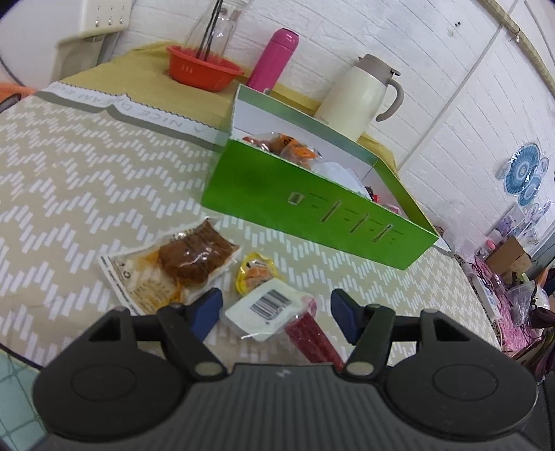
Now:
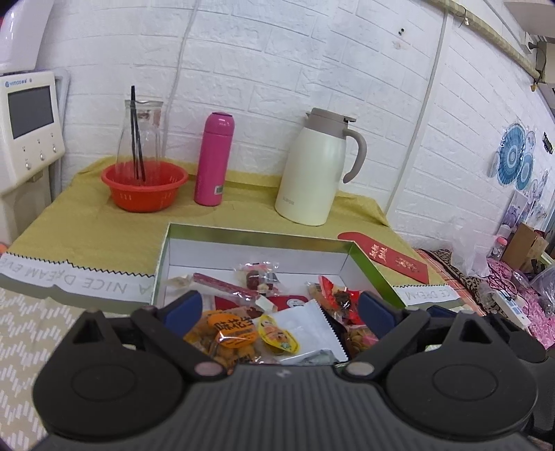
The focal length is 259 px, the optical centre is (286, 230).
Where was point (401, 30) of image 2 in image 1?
[458, 23]
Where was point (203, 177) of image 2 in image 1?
[256, 77]
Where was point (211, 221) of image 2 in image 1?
hidden
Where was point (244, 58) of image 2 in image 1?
out of view
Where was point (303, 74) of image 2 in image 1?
[365, 26]
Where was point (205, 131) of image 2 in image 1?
[272, 40]
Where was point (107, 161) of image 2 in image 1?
[166, 44]
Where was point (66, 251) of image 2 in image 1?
[123, 90]
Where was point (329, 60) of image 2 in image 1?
[390, 23]
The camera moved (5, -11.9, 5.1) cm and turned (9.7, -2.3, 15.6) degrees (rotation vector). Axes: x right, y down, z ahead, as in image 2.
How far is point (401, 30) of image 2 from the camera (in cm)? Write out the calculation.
Match in image 1: (458, 23)
Lens distortion: too large to triangulate
Depth by eye ≈ 50.2 cm
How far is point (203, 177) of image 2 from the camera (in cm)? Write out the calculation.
Match in image 1: (256, 77)
Lens distortion: too large to triangulate
Depth by eye ≈ 51.6 cm
